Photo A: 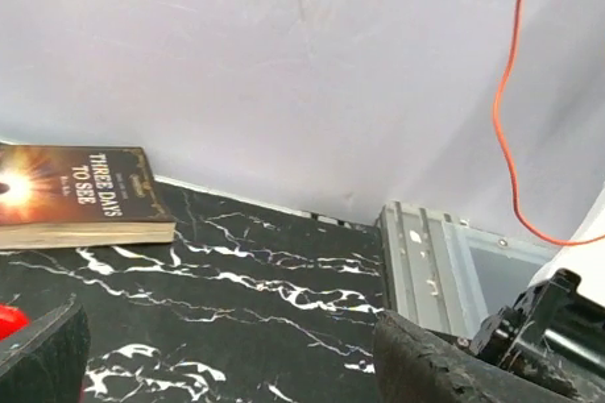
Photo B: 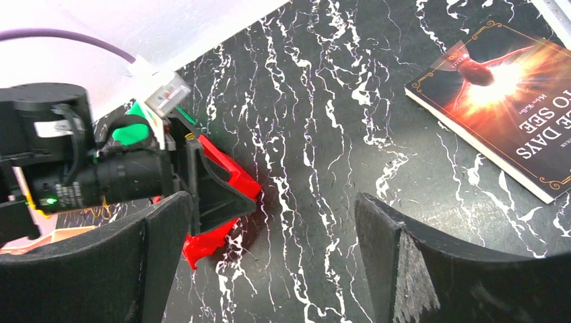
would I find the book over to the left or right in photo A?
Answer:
left
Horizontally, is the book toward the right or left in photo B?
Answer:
right
